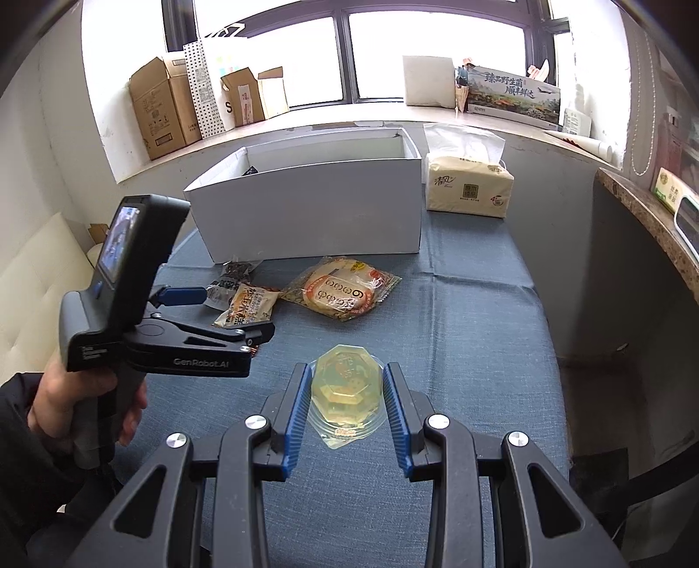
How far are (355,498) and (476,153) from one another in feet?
1.489

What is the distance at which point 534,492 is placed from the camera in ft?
0.155

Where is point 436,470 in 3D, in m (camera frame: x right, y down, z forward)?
(0.027, 0.049, 0.064)

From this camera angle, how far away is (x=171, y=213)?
120 millimetres

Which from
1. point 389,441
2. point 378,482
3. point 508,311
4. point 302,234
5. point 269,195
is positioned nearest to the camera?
point 378,482

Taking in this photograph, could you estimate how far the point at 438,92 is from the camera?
1.932 feet

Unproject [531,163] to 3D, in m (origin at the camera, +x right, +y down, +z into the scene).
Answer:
(0.366, -0.273, 0.379)

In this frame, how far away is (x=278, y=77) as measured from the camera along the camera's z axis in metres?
0.726

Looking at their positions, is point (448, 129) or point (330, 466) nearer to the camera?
point (330, 466)

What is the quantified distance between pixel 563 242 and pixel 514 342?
18.39 inches

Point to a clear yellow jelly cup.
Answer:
[346,393]

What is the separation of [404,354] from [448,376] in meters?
0.043

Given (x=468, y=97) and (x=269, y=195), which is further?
(x=468, y=97)

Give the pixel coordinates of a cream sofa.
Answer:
(39,271)

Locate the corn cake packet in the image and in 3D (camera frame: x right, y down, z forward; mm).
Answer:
[250, 306], at (-98, 4, 267)

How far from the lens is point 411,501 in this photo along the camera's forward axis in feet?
0.459

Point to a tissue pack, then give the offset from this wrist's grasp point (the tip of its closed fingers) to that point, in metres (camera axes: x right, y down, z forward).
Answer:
(468, 183), offset (0.183, -0.214, 0.211)

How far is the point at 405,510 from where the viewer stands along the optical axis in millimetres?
136

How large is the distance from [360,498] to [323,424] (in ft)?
0.288

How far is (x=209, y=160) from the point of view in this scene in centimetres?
53.8

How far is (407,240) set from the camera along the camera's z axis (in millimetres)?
309
